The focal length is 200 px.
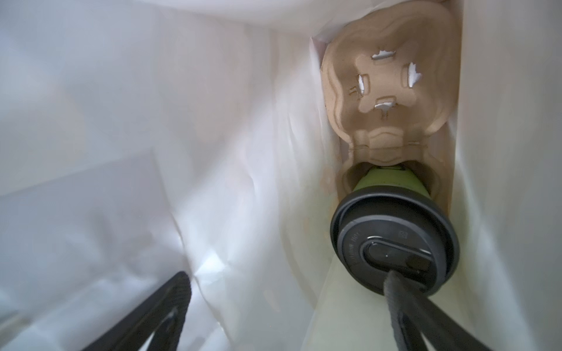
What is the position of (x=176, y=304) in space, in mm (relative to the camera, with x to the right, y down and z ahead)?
(-45, 50, 79)

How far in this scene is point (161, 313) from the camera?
7.0 cm

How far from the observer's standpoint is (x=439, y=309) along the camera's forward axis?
7.3 cm

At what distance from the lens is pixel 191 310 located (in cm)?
10.8

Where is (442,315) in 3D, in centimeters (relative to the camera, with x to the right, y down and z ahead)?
(5.5, 4.9, 7.1)

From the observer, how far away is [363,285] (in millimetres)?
171

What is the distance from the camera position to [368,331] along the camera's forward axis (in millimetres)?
167

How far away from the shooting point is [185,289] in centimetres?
8.8

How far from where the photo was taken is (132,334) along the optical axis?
60mm

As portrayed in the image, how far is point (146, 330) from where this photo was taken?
0.064 meters
